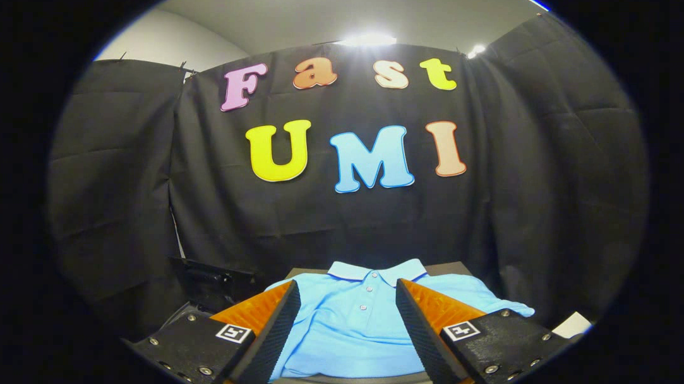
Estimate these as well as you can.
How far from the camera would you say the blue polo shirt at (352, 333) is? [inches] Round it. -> Depth: 8in.
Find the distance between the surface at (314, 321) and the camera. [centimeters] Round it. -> The surface at (314, 321) sits about 23cm away.
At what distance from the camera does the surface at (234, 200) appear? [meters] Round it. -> The surface at (234, 200) sits about 0.89m away.
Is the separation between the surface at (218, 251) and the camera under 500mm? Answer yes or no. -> No.
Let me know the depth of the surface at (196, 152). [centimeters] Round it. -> It's 85cm away.
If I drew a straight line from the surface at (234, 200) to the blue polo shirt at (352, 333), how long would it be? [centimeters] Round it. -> Just about 88cm.
